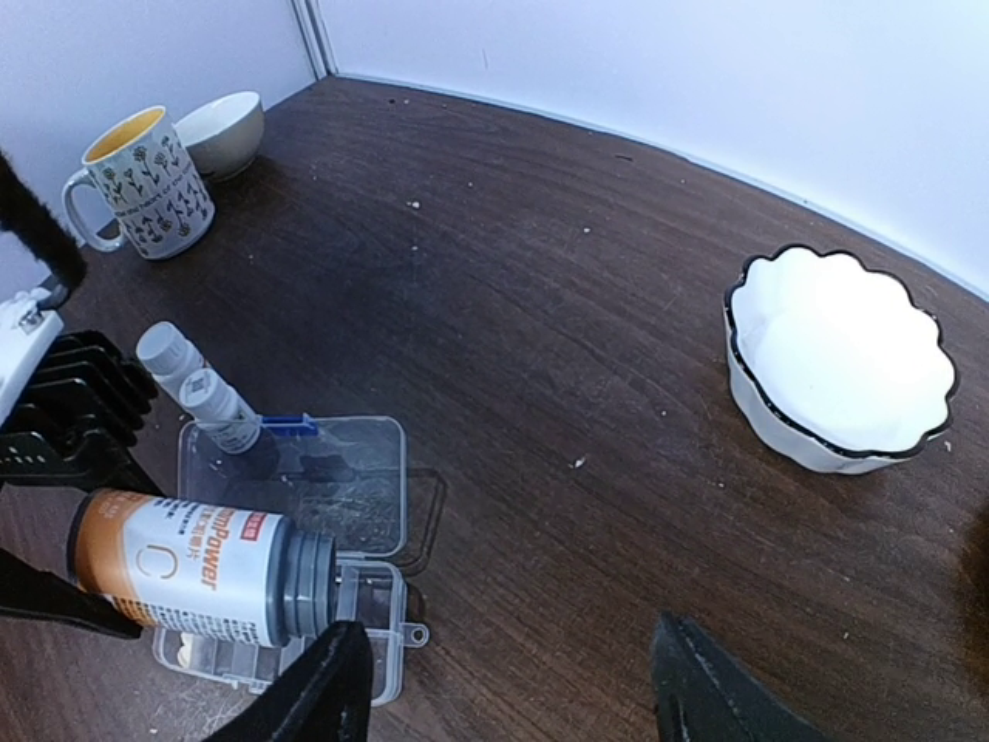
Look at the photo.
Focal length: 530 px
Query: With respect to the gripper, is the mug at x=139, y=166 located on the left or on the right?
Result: left
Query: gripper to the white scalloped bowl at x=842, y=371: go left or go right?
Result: right
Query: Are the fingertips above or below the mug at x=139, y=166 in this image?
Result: below
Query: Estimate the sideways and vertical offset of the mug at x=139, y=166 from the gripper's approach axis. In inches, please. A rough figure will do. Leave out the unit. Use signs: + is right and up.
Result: -12, 4
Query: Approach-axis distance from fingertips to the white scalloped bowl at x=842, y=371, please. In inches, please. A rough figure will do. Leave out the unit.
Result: 7
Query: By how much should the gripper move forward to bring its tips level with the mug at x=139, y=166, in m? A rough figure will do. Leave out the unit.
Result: 0.31
